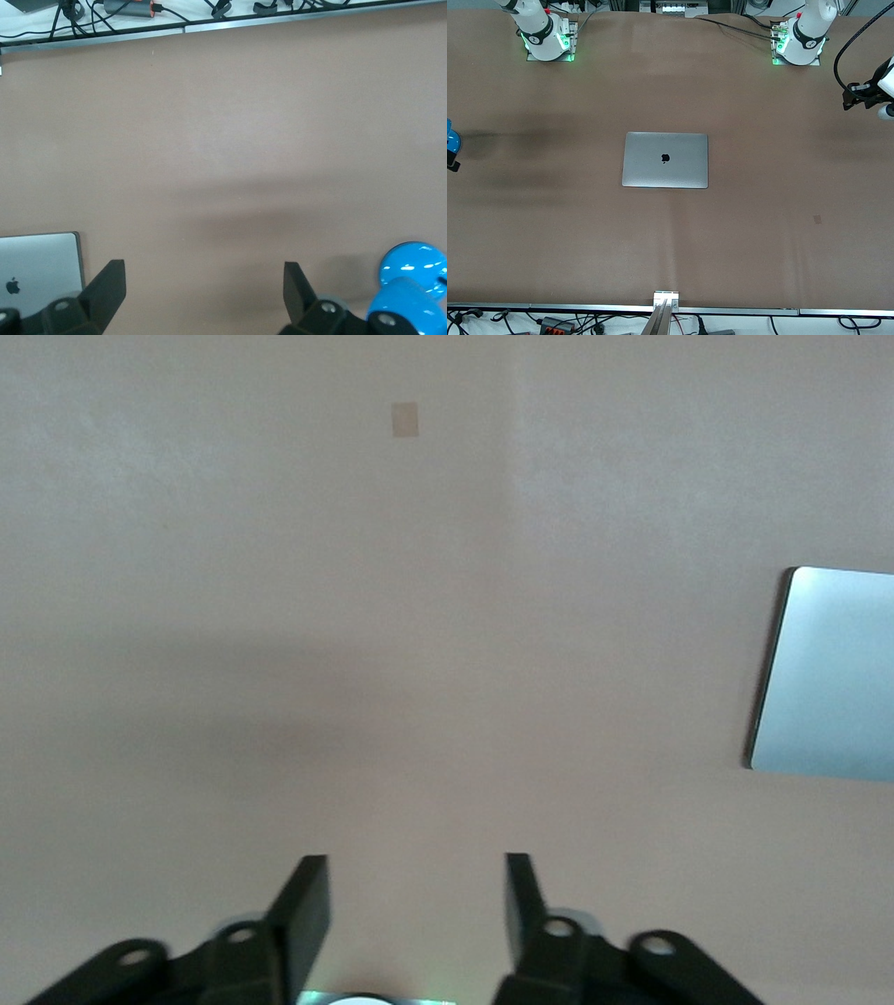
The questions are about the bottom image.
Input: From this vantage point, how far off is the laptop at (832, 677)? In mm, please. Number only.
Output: 536
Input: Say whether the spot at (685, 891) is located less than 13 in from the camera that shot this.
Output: no
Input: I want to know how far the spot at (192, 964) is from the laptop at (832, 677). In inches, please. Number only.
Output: 24.0
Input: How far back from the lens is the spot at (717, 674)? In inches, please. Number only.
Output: 21.4
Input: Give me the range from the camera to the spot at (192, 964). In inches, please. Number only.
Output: 4.3
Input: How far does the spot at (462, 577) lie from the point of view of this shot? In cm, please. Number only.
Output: 52.5
